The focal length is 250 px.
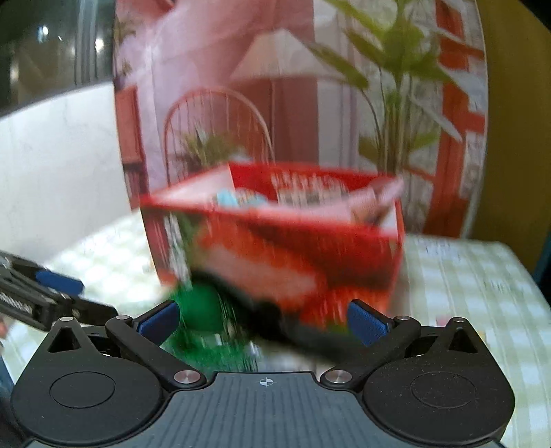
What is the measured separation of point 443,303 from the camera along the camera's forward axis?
0.920ft

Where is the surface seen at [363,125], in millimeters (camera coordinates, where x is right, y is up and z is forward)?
(225, 259, 505)

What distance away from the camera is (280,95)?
53.5 centimetres

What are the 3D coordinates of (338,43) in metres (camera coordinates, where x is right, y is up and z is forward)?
(0.164, 0.433, 0.422)

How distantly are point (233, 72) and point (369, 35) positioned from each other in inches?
13.68

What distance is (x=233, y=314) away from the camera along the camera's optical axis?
0.263m

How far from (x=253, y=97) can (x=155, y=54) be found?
1.466 ft

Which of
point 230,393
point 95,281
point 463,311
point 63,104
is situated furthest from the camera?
point 63,104

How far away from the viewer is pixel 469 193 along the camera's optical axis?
1.398 feet

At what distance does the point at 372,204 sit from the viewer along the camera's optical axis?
29.3 centimetres

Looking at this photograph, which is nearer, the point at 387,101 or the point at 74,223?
the point at 387,101

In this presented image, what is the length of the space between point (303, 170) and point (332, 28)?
1.171 feet

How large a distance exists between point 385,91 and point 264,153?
0.331 meters

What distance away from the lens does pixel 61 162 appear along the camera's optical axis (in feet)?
2.892

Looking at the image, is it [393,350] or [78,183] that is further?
[78,183]

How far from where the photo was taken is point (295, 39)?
1.479 ft

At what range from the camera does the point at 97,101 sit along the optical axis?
0.894m

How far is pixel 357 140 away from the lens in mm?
528

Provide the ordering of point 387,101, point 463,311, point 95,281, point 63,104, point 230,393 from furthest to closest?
1. point 63,104
2. point 387,101
3. point 95,281
4. point 463,311
5. point 230,393

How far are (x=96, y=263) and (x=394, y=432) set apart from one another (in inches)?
19.97

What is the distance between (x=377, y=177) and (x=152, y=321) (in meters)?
0.378

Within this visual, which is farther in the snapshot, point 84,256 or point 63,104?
point 63,104

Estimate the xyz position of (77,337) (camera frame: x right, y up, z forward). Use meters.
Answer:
(-0.060, -0.031, 0.064)
